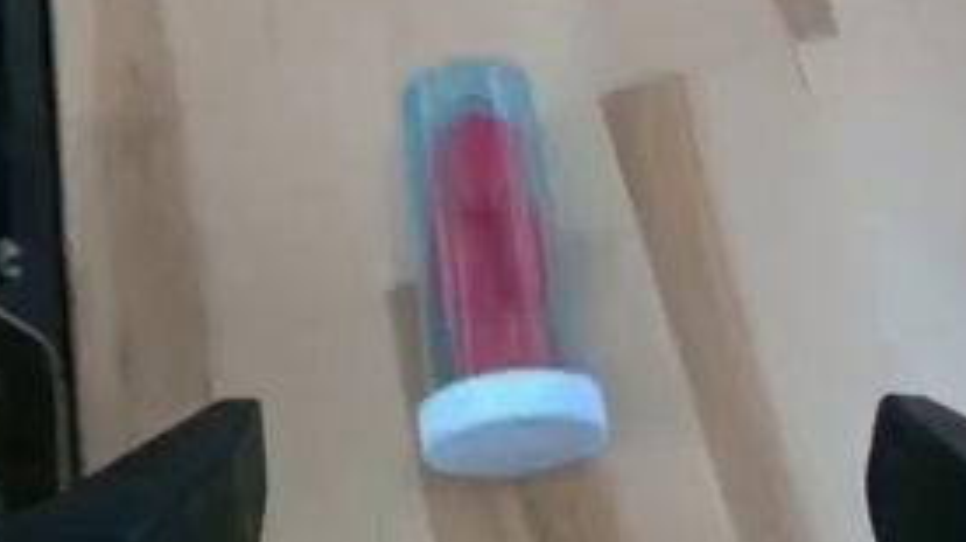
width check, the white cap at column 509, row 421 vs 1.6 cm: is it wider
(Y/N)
Y
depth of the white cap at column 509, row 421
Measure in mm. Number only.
156
